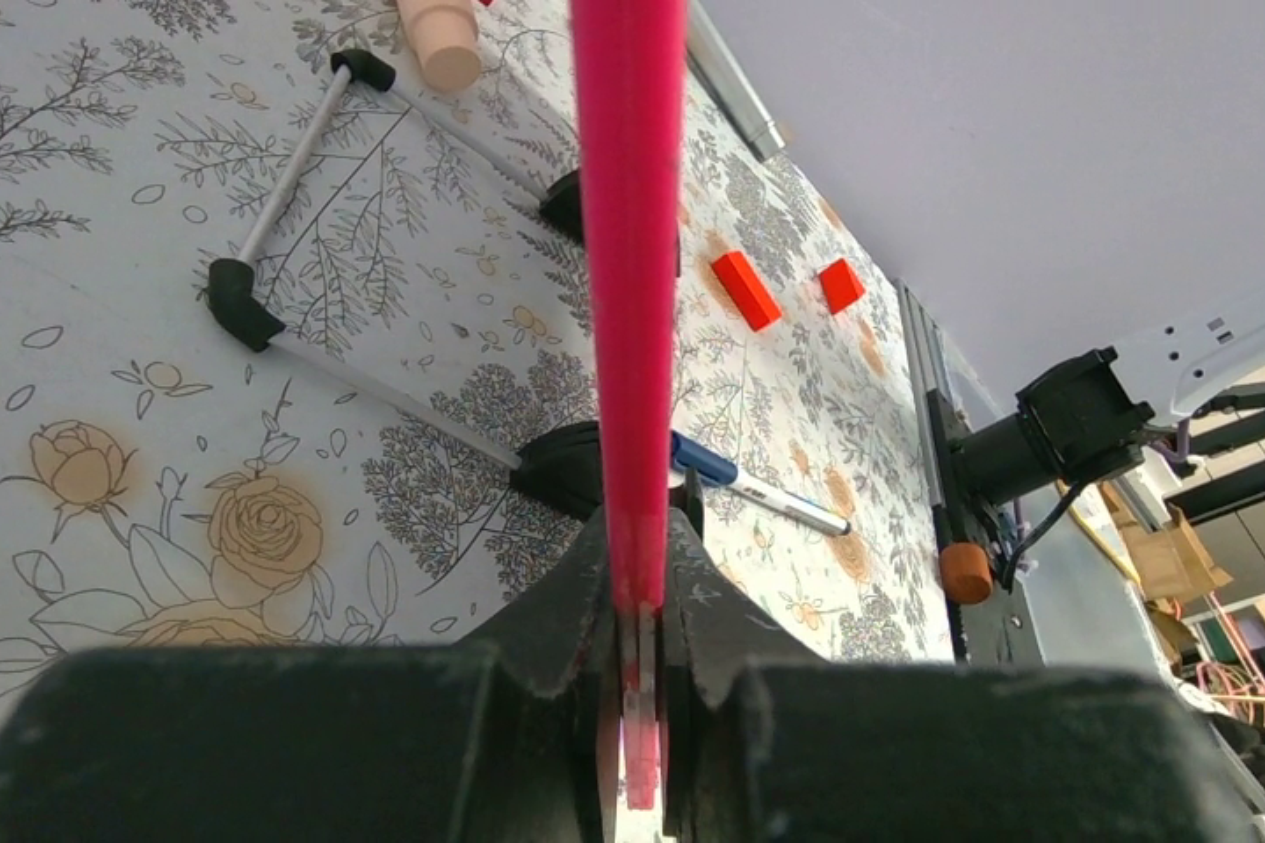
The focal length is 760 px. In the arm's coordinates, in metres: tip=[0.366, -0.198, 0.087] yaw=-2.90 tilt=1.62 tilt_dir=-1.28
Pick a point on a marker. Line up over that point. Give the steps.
Marker: pixel (714, 466)
Spot straight below the gripper: (421, 658)
Gap right in the picture ≈ 0.109 m
Gap up in the picture ≈ 0.125 m
Picture right, in the arm's axes = (cos(yaw), sin(yaw)) = (cos(-2.90), sin(-2.90)) = (-0.971, -0.239)
Picture up, in the arm's axes = (-sin(yaw), cos(yaw)) = (0.239, -0.971)
Move = gap right * picture right + gap up * picture up = 0.109 * (-0.971, -0.239) + 0.125 * (0.239, -0.971) = (-0.076, -0.147) m
Target = tip + move = (0.366, -0.198) + (-0.076, -0.147) = (0.290, -0.345) m
Distance to move = sqrt((-0.076)^2 + (-0.147)^2) = 0.165 m
Lined up to begin with (within 0.02 m)? 0.165 >= 0.02, so no
